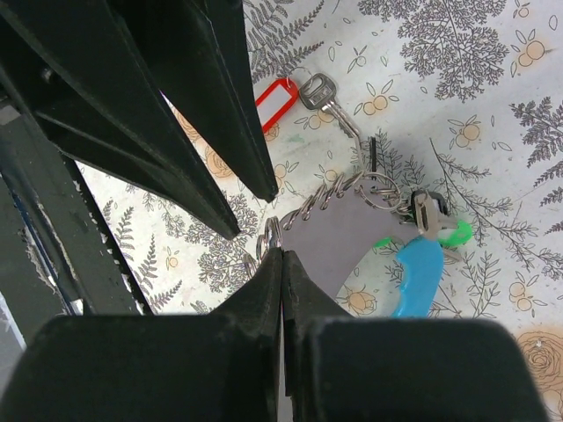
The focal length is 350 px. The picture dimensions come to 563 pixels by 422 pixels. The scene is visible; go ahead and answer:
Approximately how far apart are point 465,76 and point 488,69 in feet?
0.046

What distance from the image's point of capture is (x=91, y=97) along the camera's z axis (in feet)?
0.275

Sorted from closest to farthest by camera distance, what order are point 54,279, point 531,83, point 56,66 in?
point 56,66
point 531,83
point 54,279

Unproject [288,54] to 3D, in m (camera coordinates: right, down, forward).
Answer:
(0.003, -0.113, 0.242)

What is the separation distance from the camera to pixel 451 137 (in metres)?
0.222

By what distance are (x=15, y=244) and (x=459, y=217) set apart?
359 millimetres

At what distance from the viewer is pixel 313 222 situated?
0.159 metres

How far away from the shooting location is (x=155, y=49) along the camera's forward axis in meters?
0.124

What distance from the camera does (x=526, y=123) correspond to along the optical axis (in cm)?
21.2

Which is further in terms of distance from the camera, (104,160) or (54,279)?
(54,279)

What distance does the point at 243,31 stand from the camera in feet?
0.372

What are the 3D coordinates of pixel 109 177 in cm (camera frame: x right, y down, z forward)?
(-14.3, -3.1, 27.9)

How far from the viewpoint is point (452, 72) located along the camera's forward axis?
219 mm

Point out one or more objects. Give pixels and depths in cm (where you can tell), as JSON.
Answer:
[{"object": "red tag", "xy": [274, 98], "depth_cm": 24.3}, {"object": "keyring", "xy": [273, 232]}, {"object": "grey strap", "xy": [339, 236], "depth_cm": 16.5}]

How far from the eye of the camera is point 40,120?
114 millimetres

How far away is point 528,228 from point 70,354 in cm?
25.2

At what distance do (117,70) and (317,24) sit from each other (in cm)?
19.0

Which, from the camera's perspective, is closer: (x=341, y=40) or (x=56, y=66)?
(x=56, y=66)
